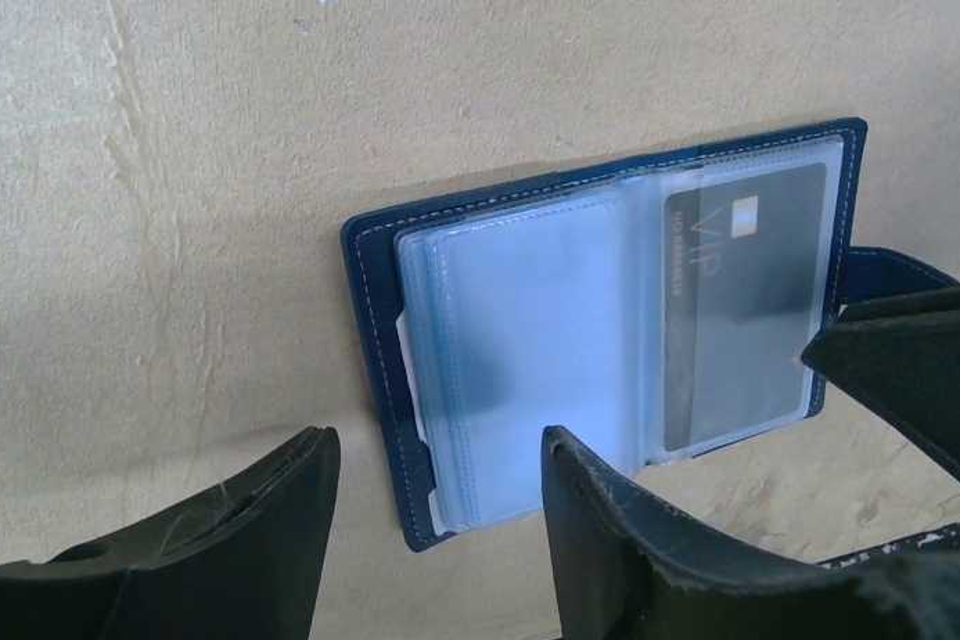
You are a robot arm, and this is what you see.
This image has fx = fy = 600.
- where is the thin credit card relative to the camera? answer as x, y, z in millimeters, using x right, y forward, z up.
= (80, 173, 33)
